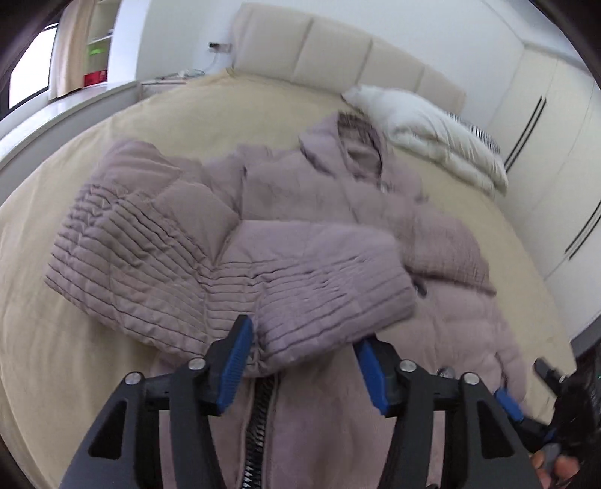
Q: the depth at the surface at (188,314)?
A: about 0.122 m
Q: Give me the range from the camera to the surface at (341,330).
A: about 0.097 m
Q: If you measured from the camera, would the surface at (222,296) or the surface at (379,292) be closer?
A: the surface at (379,292)
Q: Estimate how far from the lens the surface at (223,96) is.
A: about 0.584 m
Q: How far apart are the surface at (188,314) and the surface at (223,96) in real space, point to point?
A: about 0.755 m
Q: what is distance of the surface at (447,381) to the camera
A: about 0.063 m
Q: Guess how far the surface at (298,285) is from the lens.
A: about 0.125 m
